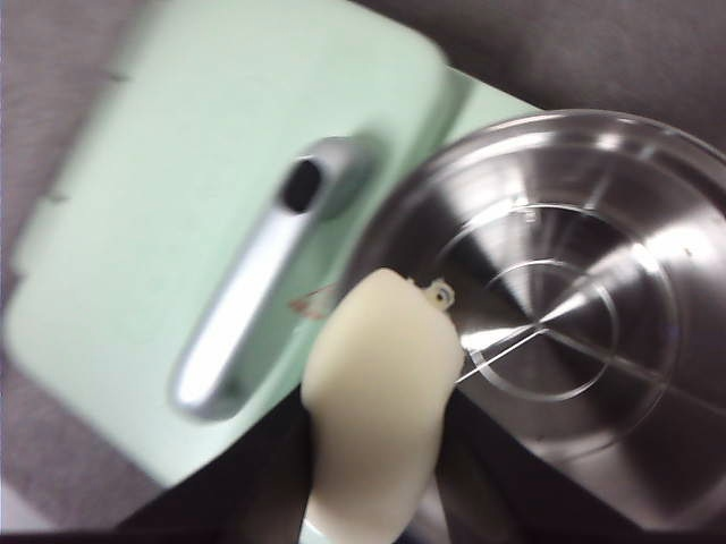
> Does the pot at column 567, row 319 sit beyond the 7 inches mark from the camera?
yes
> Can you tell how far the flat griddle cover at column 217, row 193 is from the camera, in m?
0.253 metres
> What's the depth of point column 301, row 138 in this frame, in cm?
24.4 centimetres
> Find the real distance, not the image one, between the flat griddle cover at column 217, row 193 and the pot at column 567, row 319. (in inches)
6.8 inches
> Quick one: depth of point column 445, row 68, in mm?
246 millimetres
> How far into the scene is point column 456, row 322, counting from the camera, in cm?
22.2 centimetres
